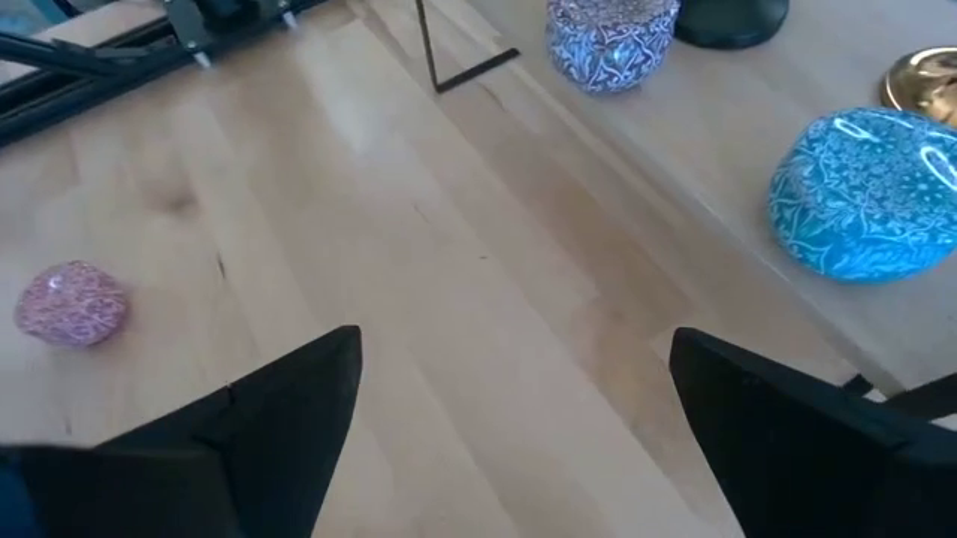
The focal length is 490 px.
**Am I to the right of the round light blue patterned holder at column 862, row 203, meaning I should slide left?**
No

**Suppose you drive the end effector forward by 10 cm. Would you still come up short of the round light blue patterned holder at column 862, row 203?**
No

